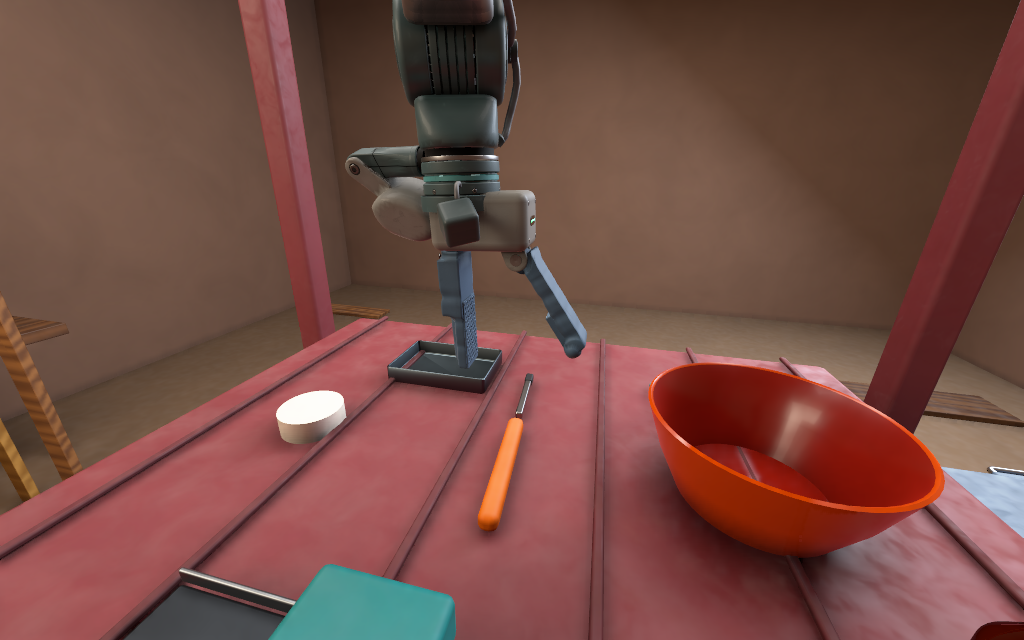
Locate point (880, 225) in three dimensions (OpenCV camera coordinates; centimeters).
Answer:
(252.7, -64.8, 258.7)

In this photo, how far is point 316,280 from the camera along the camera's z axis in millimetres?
867

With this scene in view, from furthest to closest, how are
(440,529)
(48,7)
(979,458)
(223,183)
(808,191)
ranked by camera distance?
(808,191)
(223,183)
(48,7)
(979,458)
(440,529)

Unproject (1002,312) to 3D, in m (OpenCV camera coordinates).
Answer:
(2.767, -0.042, 2.129)

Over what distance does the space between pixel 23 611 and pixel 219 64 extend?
303.3 centimetres

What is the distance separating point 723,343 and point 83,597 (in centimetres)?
280.1

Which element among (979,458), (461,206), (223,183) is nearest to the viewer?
(461,206)

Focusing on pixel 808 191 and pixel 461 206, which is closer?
pixel 461 206

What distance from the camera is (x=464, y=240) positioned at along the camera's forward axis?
0.846 feet

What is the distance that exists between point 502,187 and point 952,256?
2.801 m

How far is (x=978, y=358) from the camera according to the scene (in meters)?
2.235

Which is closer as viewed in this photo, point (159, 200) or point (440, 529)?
point (440, 529)

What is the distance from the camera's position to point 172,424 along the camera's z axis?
483 mm

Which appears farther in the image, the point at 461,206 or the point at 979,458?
the point at 979,458

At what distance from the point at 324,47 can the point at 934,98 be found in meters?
4.249

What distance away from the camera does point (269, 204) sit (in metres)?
2.728

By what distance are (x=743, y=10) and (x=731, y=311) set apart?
200.3 centimetres

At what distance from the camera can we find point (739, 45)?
2.443 m

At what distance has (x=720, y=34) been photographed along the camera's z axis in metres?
2.446

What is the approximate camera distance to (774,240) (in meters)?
2.763

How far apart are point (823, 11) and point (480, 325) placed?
2895 mm

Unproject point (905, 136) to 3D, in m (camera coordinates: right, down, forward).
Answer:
(2.507, -1.169, 2.404)

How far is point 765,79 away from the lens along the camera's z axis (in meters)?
2.470
